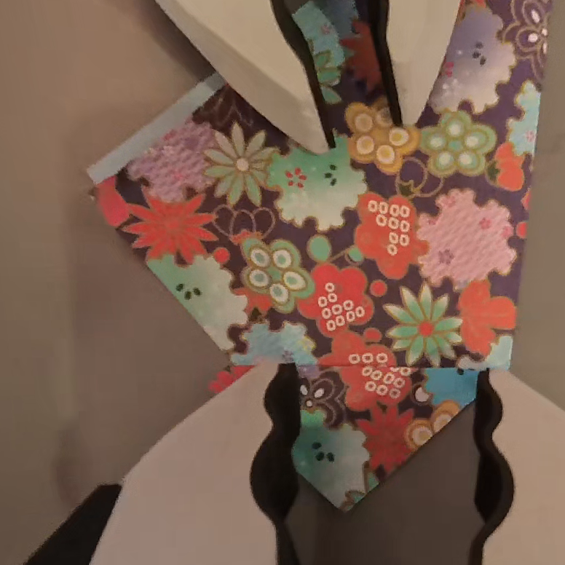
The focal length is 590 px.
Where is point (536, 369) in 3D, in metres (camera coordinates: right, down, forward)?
(0.064, 0.022, 0.137)

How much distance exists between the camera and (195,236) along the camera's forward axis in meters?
0.16

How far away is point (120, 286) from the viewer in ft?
0.53

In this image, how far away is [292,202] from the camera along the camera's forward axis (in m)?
0.16

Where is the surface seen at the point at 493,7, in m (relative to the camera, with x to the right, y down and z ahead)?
(0.054, -0.064, 0.156)

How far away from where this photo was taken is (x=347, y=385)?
14.4cm

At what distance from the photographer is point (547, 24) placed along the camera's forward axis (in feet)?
0.50

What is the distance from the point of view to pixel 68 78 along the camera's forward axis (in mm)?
173

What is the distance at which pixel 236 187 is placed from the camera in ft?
0.53

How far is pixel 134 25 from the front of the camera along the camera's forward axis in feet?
0.57

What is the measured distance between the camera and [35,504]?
0.505 ft
